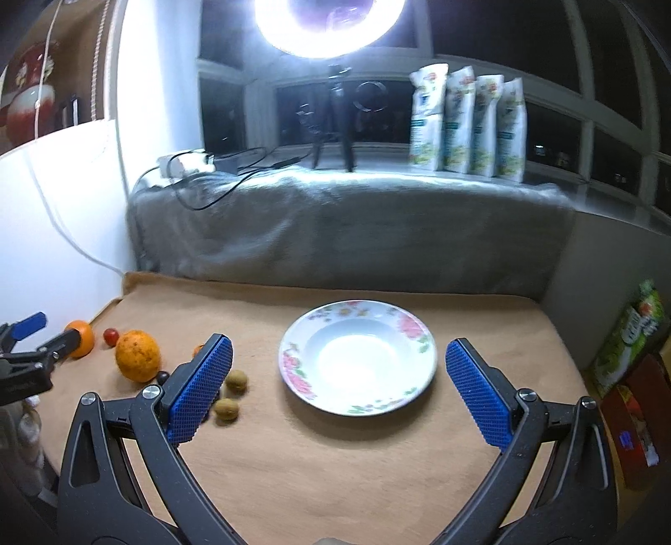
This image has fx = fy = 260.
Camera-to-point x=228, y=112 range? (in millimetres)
About 854 millimeters

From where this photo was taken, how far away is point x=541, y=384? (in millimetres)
About 229 millimeters

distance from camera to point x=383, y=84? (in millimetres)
About 876 millimeters

